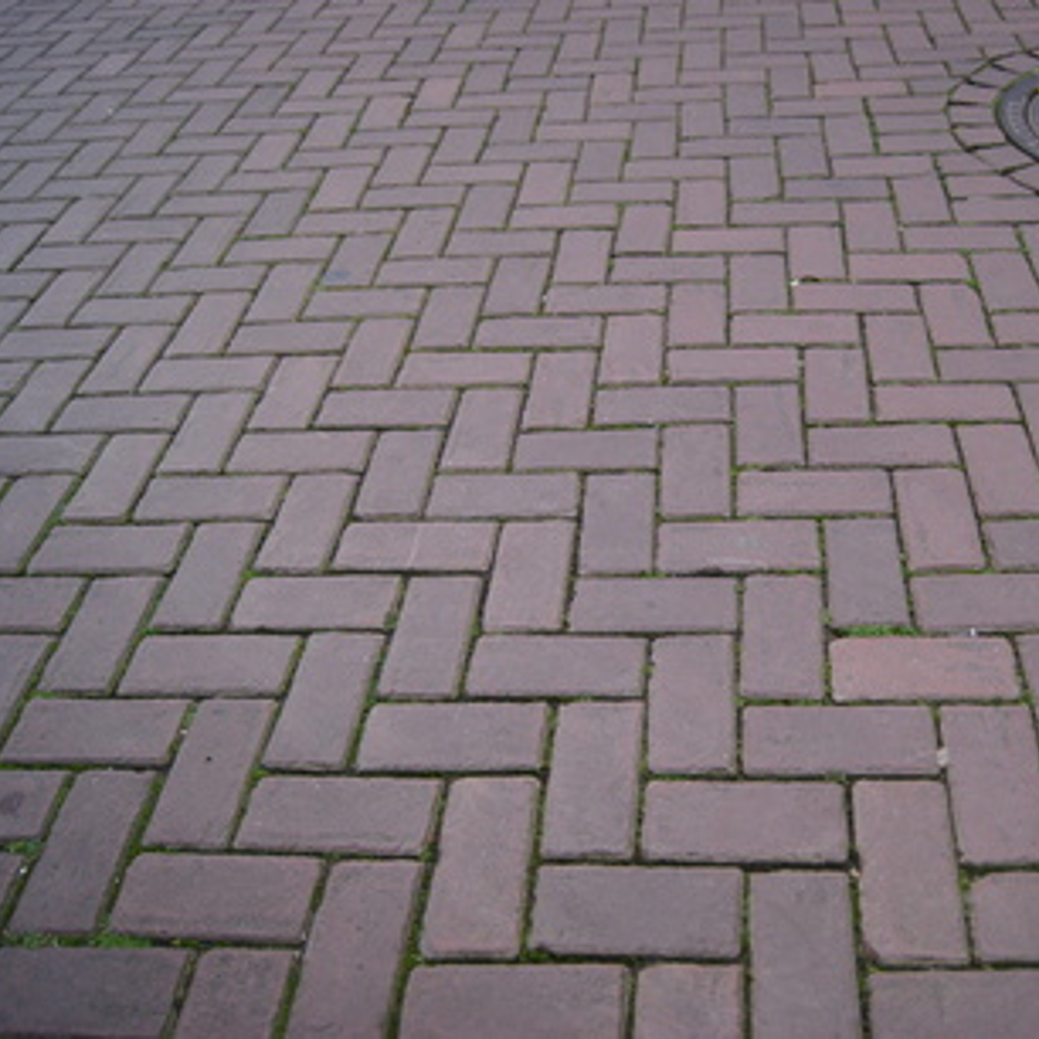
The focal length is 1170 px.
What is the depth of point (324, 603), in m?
1.411
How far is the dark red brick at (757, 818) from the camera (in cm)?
118.8
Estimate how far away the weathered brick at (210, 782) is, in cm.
124.8
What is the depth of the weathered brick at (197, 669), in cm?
137.0
